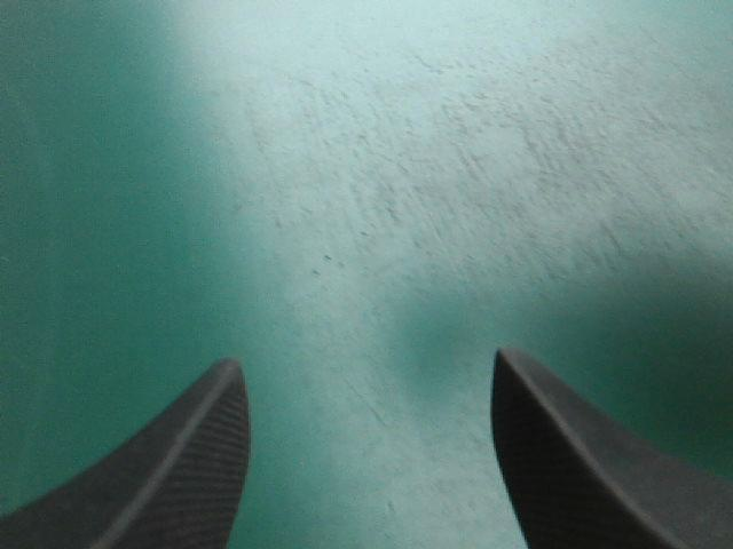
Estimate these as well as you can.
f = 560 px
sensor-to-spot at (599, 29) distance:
0.45 meters
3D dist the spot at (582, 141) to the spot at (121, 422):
0.33 meters
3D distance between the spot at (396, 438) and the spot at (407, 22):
0.34 meters
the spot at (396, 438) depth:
0.28 meters
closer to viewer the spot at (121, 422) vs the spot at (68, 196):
the spot at (121, 422)
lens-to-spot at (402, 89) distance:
0.42 meters
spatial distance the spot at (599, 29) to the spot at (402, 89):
0.17 meters
